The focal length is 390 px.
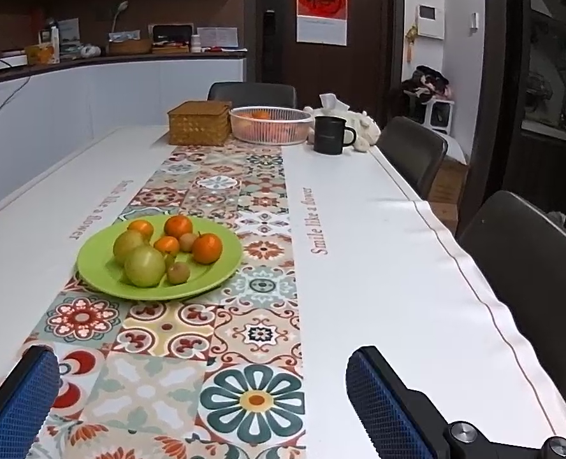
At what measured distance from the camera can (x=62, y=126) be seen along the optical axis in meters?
1.662

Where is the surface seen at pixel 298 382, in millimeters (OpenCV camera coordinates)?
(18, 140, 344)

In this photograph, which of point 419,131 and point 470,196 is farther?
point 470,196

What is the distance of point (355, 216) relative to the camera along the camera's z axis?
0.702 metres

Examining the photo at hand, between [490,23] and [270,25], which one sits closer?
[490,23]

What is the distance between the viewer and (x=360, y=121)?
3.848ft

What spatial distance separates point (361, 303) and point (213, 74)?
6.032 feet

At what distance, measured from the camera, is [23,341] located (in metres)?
0.335

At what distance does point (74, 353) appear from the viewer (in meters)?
0.336

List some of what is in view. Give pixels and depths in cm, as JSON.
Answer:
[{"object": "wicker box", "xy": [199, 123], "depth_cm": 104.2}, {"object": "white slatted basket", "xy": [272, 124], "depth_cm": 108.2}, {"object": "green plate", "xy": [95, 274], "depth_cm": 44.1}, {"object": "black mug", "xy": [331, 134], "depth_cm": 104.4}]

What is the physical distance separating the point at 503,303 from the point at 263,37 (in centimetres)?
230.3

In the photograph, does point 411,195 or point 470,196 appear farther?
point 470,196

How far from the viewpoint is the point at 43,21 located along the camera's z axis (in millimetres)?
1905

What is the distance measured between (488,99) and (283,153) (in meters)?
1.362

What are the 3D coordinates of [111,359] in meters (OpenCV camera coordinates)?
(-0.162, 0.127, 0.340)

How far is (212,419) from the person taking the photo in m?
0.296

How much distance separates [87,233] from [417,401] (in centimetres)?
58.6

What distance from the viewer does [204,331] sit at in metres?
0.395
